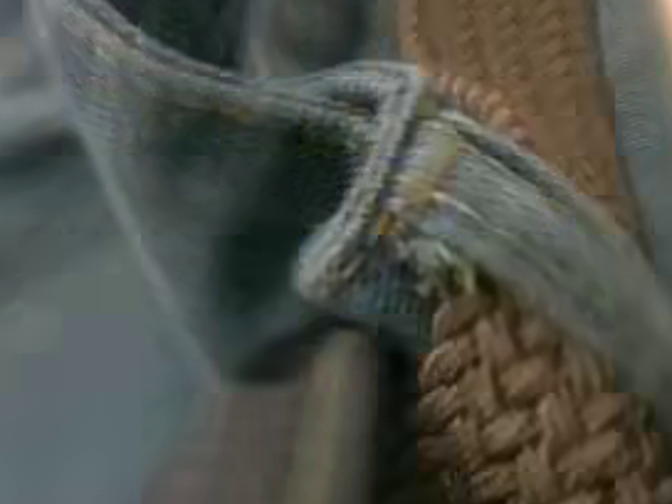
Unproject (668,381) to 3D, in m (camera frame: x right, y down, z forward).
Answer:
(0.029, 0.011, 0.083)

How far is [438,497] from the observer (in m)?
0.080

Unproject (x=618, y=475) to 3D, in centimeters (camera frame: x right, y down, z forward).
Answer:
(2.4, 1.9, 7.9)

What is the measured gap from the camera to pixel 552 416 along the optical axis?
8.1 cm

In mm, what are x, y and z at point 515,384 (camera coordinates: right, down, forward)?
(15, 11, 82)

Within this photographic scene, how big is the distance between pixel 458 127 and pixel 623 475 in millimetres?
34

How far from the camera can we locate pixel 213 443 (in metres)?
0.069

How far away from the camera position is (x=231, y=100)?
0.329 feet

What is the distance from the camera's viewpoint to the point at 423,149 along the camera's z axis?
88 millimetres

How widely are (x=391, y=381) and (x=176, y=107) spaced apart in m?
0.038

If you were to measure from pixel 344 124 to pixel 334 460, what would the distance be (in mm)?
40

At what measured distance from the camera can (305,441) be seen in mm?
68

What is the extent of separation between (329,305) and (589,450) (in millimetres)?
26

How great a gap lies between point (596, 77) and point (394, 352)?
0.067 meters

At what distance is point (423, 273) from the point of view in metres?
0.085

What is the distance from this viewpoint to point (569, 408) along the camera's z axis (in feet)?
0.266

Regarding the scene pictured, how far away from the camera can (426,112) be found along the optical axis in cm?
9.0
